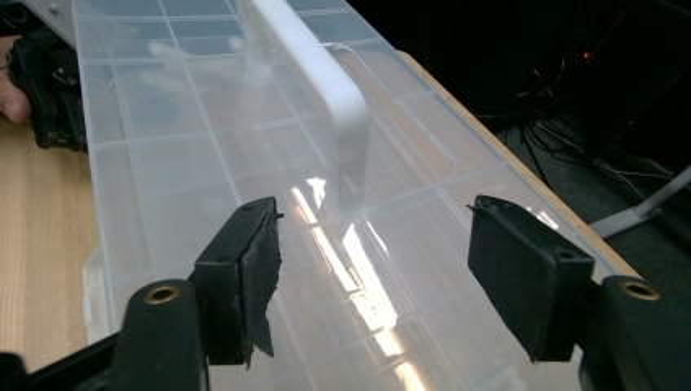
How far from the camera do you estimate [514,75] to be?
1.480m

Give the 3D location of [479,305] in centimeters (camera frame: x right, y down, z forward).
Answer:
(12.2, 10.0, 31.9)

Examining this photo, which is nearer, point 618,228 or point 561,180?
point 618,228

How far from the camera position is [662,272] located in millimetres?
1265

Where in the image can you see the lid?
[246,163]

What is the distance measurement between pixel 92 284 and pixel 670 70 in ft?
5.870

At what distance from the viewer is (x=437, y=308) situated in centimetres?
30.9

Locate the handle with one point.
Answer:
(316, 90)

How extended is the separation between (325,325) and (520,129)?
5.616ft

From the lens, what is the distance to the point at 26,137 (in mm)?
360

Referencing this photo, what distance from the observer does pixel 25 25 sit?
0.929 feet

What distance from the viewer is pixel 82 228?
30.6 centimetres

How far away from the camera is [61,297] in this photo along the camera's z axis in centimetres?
26.6

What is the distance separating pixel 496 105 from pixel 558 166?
0.391m

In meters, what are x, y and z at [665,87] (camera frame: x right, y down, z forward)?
(1.189, -0.401, 1.305)

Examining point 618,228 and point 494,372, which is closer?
point 494,372

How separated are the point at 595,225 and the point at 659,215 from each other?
39.1 cm

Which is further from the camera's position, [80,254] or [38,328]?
[80,254]

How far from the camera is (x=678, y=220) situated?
57.98 inches
